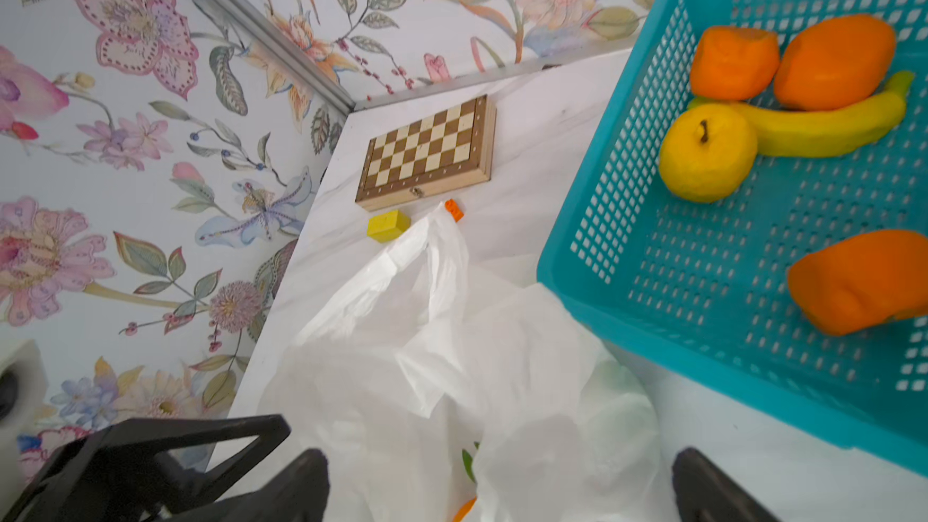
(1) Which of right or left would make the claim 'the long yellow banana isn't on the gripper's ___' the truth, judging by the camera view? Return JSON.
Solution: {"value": "left"}
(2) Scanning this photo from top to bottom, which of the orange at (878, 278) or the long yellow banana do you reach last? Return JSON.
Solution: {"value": "the orange"}
